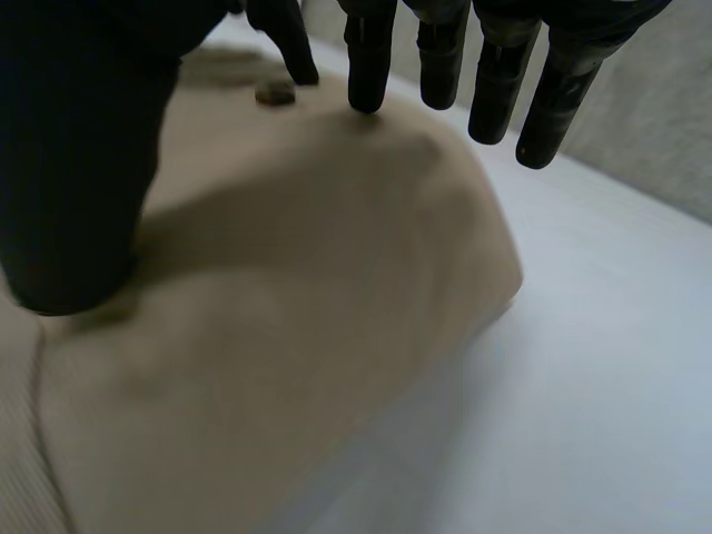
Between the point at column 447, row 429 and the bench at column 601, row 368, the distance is 11.4 cm.
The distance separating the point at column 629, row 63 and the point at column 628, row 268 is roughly 31.3 cm.
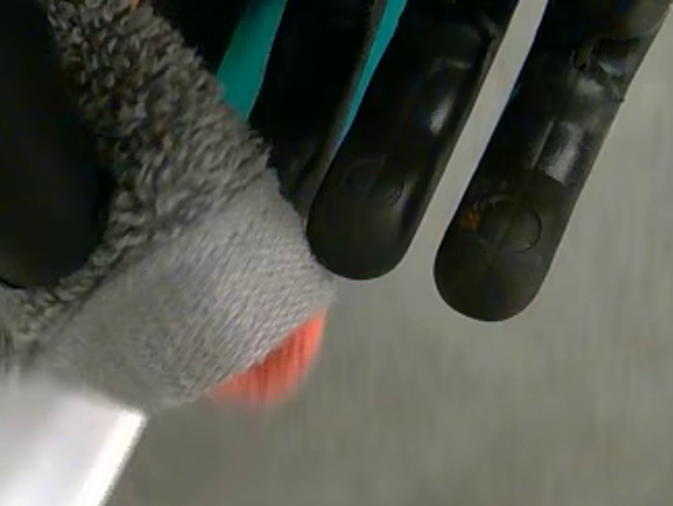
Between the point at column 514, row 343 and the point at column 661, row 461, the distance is 20.9 cm.
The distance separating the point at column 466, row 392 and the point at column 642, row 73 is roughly 36.1 cm.
